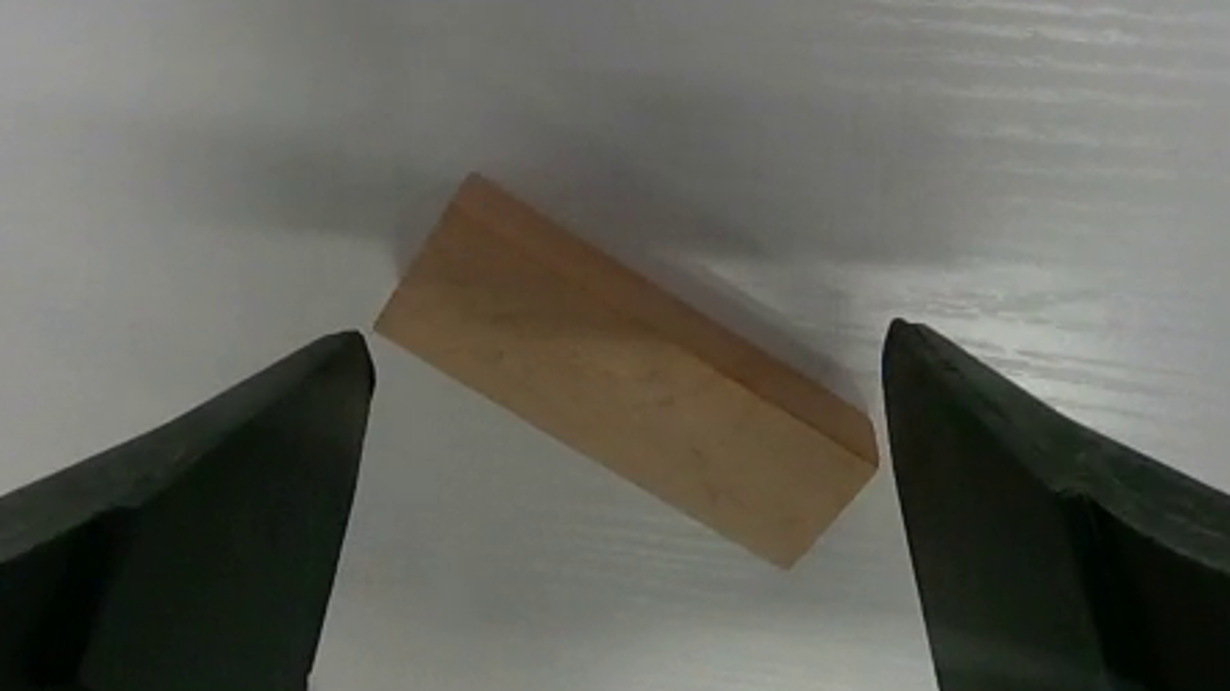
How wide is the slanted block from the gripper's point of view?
The width of the slanted block is 1.1 inches.

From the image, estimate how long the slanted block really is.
A ruler laid along the slanted block would read about 2.9 inches.

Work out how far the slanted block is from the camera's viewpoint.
Seen from the camera, the slanted block lies at a depth of 6.4 inches.

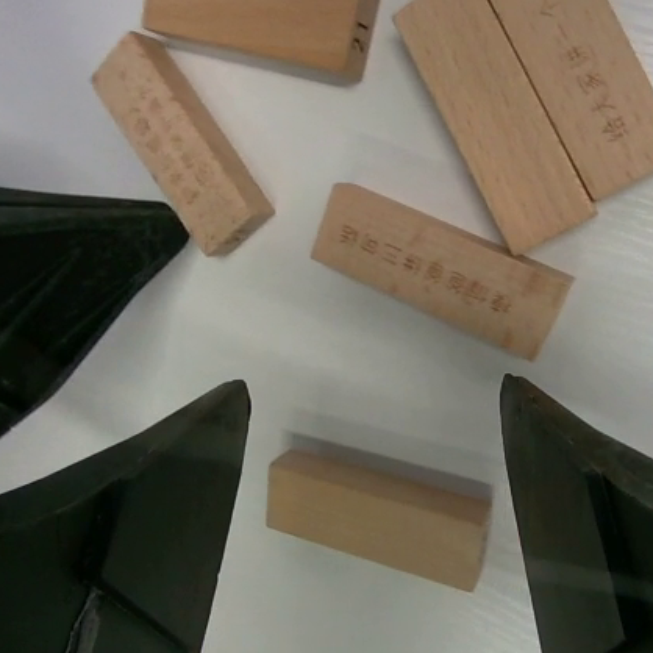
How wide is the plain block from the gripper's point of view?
The width of the plain block is 1.1 inches.

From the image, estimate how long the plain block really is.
A ruler laid along the plain block would read about 3.0 inches.

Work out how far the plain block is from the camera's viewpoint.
Seen from the camera, the plain block lies at a depth of 7.8 inches.

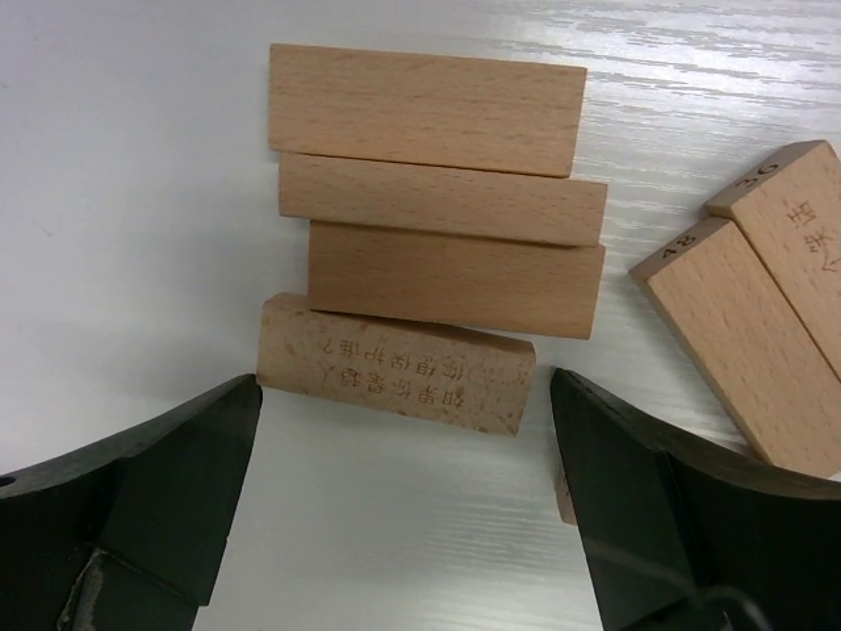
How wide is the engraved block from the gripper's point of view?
The width of the engraved block is 1.0 inches.

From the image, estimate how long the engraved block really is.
A ruler laid along the engraved block would read about 2.9 inches.

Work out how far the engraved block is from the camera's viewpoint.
Seen from the camera, the engraved block lies at a depth of 5.6 inches.

